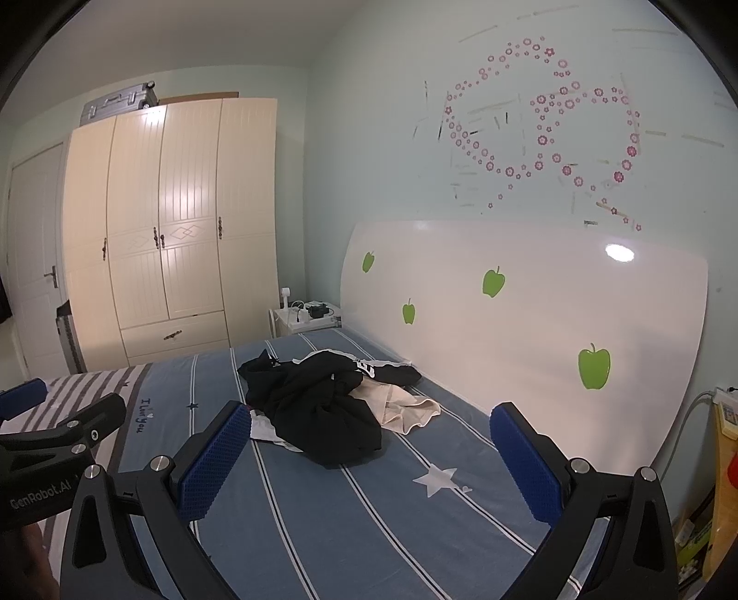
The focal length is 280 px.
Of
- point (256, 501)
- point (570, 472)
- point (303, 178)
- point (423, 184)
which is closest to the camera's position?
point (570, 472)

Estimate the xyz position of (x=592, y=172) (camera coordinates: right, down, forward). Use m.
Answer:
(0.550, -0.357, 0.480)

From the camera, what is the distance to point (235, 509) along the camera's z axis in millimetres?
421

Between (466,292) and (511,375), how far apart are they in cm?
27.0

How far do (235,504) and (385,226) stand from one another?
3.629ft

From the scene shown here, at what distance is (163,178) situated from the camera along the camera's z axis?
1230 millimetres

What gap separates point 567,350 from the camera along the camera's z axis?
1.723 feet

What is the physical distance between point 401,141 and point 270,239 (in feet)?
3.35

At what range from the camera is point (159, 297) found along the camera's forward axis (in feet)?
4.57

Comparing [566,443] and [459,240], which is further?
[459,240]

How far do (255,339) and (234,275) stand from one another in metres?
0.44

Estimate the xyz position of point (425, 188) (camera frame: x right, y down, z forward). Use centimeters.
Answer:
(21.3, -49.4, 101.5)

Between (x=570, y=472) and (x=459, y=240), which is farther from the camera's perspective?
(x=459, y=240)

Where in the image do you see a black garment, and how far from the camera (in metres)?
(318, 406), 0.601 metres

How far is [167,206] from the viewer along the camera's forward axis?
1.30 meters

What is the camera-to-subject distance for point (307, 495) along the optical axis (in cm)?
48.3

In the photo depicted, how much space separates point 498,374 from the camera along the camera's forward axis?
2.266ft

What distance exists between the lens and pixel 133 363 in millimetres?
1358
